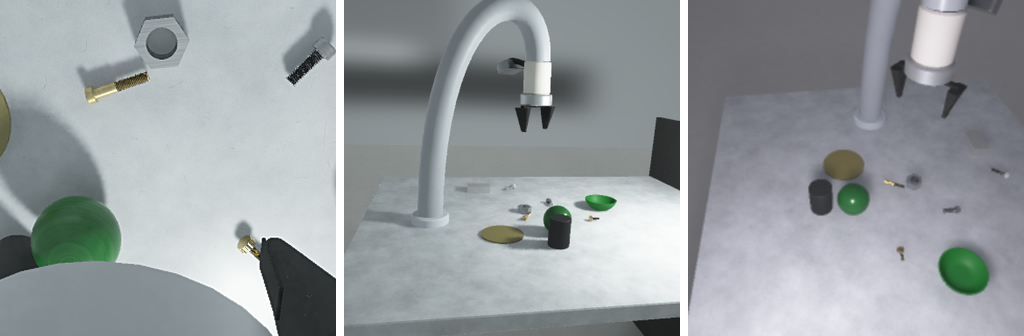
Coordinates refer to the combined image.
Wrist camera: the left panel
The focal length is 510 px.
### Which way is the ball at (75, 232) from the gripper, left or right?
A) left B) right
A

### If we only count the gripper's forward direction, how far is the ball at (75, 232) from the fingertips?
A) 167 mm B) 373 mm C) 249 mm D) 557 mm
A

